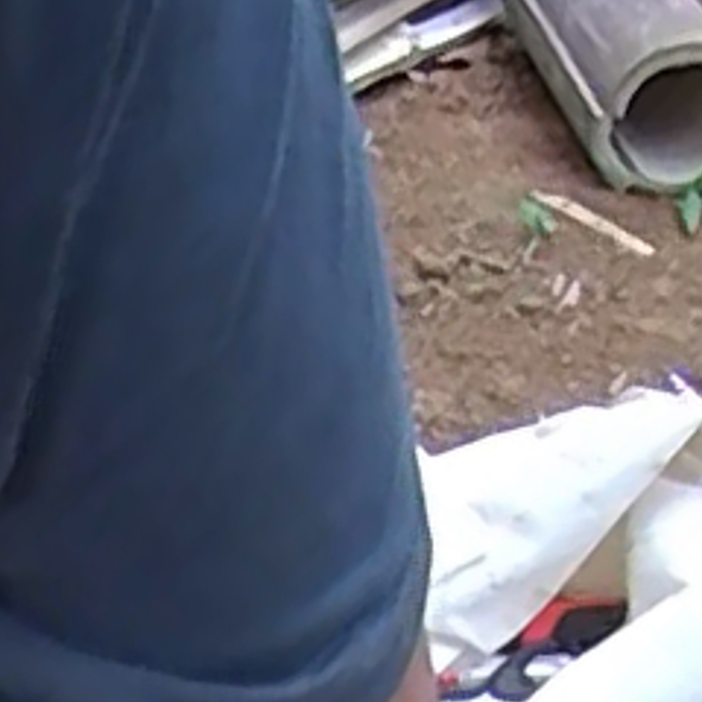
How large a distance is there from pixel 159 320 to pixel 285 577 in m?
0.05

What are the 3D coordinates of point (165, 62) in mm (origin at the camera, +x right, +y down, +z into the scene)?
(-22, -33, 194)

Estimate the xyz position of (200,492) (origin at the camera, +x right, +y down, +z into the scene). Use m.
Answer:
(-0.021, 0.020, 0.225)

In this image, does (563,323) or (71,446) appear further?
(563,323)

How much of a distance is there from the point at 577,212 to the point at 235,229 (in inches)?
31.97

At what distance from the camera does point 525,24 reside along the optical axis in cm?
116.6

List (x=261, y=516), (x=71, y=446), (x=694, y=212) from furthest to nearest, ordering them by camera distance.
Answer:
(x=694, y=212) > (x=261, y=516) > (x=71, y=446)

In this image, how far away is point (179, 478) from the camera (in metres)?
0.22

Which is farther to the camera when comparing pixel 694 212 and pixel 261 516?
pixel 694 212

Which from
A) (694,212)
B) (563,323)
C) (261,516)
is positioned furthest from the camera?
(694,212)

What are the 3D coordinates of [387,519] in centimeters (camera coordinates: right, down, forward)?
(0.6, 2.6, 24.8)

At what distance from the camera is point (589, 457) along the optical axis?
59.6 centimetres

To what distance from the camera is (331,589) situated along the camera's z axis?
0.24m

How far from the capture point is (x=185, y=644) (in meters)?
0.23

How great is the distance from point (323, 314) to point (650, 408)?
1.334 feet

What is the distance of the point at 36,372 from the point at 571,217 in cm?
82.7

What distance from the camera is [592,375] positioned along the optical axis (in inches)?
34.09

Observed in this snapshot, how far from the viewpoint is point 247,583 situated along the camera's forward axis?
0.764 feet

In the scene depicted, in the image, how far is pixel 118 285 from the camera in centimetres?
19.5

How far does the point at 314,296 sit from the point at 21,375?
49mm

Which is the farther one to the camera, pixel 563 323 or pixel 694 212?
pixel 694 212

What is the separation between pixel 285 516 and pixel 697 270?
2.536 feet

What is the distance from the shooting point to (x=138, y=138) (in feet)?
0.64
